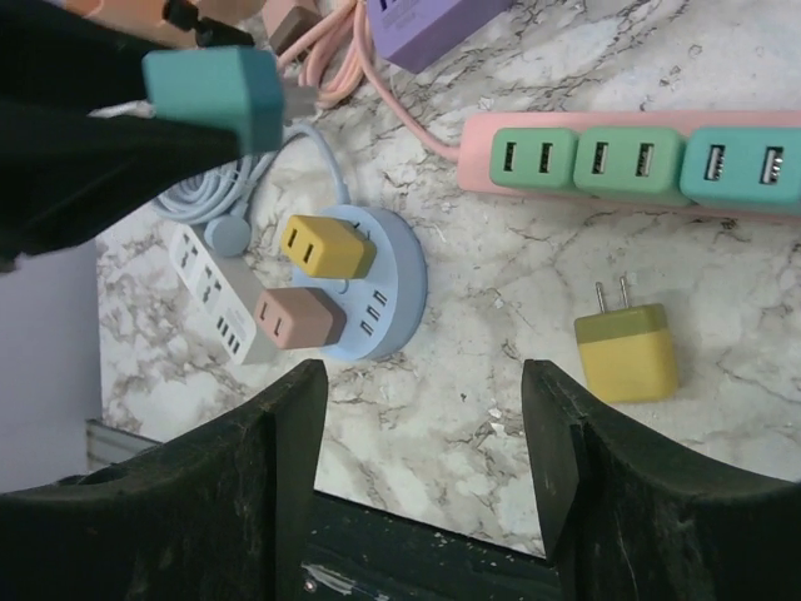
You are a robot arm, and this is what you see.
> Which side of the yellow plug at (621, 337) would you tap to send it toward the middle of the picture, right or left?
right
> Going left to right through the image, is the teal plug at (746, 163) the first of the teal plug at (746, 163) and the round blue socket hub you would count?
no
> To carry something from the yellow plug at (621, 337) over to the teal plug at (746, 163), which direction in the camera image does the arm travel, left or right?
right
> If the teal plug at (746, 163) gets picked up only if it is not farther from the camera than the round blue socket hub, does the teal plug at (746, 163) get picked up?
yes
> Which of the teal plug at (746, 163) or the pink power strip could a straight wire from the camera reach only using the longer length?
the pink power strip
